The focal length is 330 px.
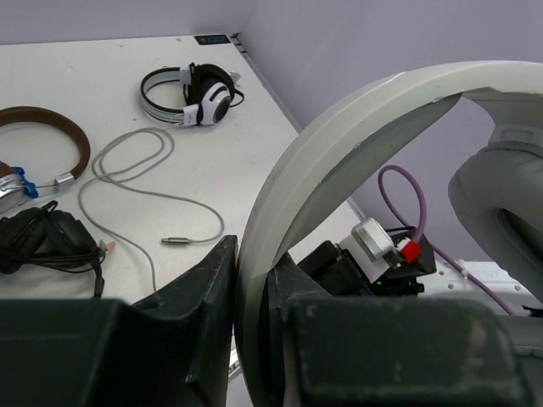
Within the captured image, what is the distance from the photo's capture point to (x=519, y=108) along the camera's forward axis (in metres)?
0.121

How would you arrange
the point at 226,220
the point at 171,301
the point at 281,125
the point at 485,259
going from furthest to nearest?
the point at 281,125, the point at 485,259, the point at 226,220, the point at 171,301

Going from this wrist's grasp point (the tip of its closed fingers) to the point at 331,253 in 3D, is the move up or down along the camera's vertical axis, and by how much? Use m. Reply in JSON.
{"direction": "down", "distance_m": 0.037}

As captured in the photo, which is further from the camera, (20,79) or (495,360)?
(20,79)

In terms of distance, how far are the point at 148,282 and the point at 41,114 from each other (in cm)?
33.7

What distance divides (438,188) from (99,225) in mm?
709

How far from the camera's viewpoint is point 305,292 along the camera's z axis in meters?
0.083

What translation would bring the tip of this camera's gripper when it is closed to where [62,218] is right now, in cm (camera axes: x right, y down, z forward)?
(-28.1, 0.0, 31.7)

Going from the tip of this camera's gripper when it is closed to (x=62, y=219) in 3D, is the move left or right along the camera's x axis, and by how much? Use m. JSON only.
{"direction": "left", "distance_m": 0.281}

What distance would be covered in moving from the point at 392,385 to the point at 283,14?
0.990 meters

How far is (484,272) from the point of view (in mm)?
473

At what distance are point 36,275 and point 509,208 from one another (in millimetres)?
566

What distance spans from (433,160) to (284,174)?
74.8cm

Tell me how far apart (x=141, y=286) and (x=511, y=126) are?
0.536 m

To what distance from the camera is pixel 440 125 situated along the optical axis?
0.709m

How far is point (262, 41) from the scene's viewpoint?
0.948 metres

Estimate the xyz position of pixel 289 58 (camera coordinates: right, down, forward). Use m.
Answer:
(0.067, -0.404, 0.905)

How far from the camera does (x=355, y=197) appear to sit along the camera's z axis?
2.997 feet

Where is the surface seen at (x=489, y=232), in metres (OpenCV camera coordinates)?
(0.111, 0.013, 0.163)

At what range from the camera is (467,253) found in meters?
0.764

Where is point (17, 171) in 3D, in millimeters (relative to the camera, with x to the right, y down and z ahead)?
(-391, -55, 520)

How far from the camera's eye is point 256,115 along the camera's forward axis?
33.37 inches

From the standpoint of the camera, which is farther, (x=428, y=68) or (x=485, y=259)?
(x=485, y=259)

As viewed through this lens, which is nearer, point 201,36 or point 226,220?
point 226,220

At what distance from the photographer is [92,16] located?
670 mm

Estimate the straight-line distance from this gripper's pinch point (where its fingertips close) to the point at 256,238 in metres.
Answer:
0.046

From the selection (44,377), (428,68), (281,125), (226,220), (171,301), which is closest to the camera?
(44,377)
